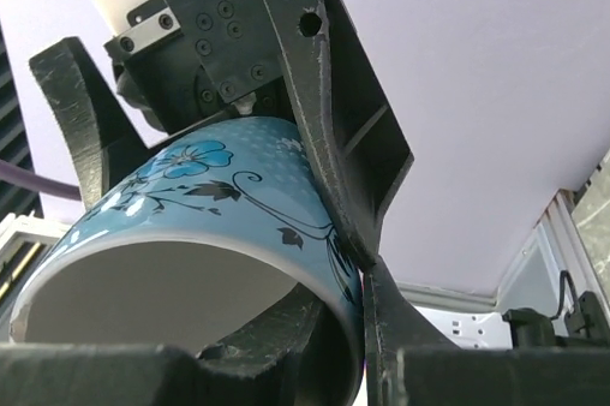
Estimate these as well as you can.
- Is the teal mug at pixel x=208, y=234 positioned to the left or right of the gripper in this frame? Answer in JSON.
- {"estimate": "left"}
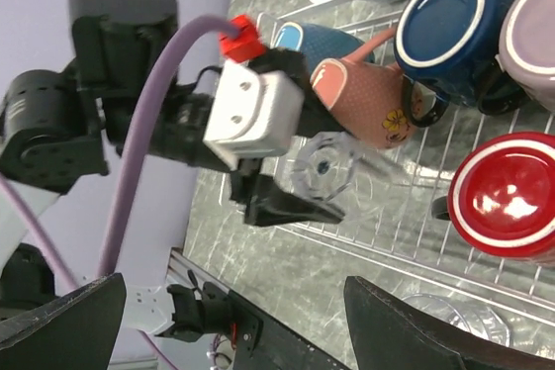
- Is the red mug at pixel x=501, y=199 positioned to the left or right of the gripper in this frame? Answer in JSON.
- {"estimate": "right"}
